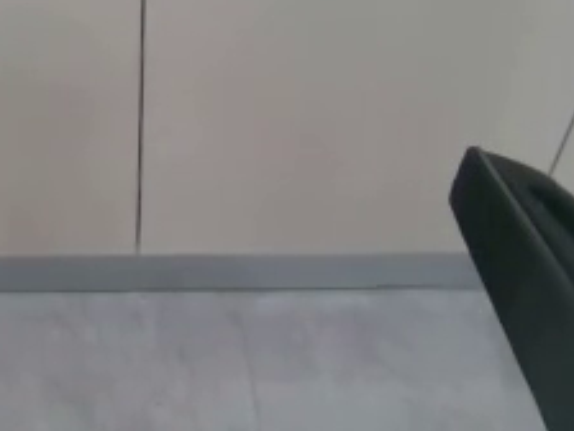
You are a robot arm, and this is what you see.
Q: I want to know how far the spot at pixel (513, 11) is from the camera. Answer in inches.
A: 31.2 inches
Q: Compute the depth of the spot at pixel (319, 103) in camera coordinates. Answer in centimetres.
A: 82.5 centimetres
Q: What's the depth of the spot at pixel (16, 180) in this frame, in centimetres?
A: 81.7 centimetres
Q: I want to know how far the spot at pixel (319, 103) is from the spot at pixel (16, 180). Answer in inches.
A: 12.3 inches
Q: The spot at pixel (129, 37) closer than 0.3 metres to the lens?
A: Nope
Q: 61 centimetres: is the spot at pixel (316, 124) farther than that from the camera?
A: Yep
